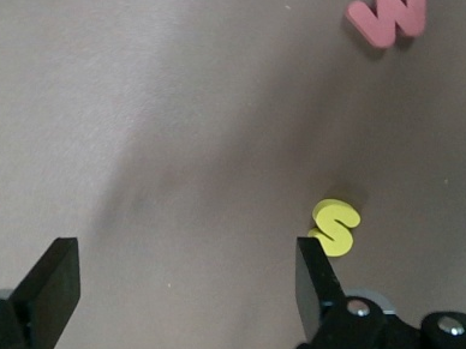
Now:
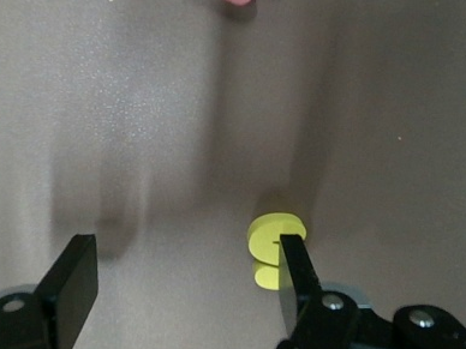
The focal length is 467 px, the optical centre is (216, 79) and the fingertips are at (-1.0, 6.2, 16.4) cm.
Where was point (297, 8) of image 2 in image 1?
[412, 64]
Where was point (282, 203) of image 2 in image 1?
[346, 194]
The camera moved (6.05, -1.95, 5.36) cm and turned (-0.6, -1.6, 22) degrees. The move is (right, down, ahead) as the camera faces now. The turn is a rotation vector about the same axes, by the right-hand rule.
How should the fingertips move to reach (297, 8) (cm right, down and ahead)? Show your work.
Match in image 1: (412, 64)
Lens distortion: small
Corrected for the turn = (412, 64) rotated by (0.6, 1.6, -22) degrees = (406, -17)
Parallax in x = 406 − 297 = 109 px
Pixels from centre = 406 − 216 = 190 px
Depth = (focal length × move right − pixels from centre × move ahead) ÷ parallax = (467 × 6.05 − 190 × 5.36) ÷ 109 = (2825.35 − 1018.4) ÷ 109 = 1806.95 ÷ 109 = 16.6 cm
Right of the camera = (x − centre x) × depth ÷ focal length = (297 − 216) × 16.6 ÷ 467 = 2.9 cm
Down from the camera = (y − centre y) × depth ÷ focal length = (8 − 79) × 16.6 ÷ 467 = -2.5 cm
From the fingertips = (right, down, depth) − fingertips = (2.9, -2.5, 16.6) − (-1.0, 6.2, 16.4) = (3.9, -8.7, 0.2) cm
Would the fingertips close on that exact spot? no
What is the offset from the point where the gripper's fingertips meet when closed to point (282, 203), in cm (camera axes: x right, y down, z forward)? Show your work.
Match in image 1: (346, 194)
Lens distortion: small
Corrected for the turn = (346, 194) rotated by (0.6, 1.6, -22) degrees = (393, 130)
Parallax in x = 393 − 282 = 111 px
Pixels from centre = 393 − 216 = 177 px
Depth = (focal length × move right − pixels from centre × move ahead) ÷ parallax = (467 × 6.05 − 177 × 5.36) ÷ 111 = (2825.35 − 948.72) ÷ 111 = 1876.63 ÷ 111 = 16.9 cm
Right of the camera = (x − centre x) × depth ÷ focal length = (282 − 216) × 16.9 ÷ 467 = 2.4 cm
Down from the camera = (y − centre y) × depth ÷ focal length = (203 − 79) × 16.9 ÷ 467 = 4.5 cm
From the fingertips = (right, down, depth) − fingertips = (2.4, 4.5, 16.9) − (-1.0, 6.2, 16.4) = (3.4, -1.7, 0.5) cm
Would the fingertips close on that exact spot? maybe
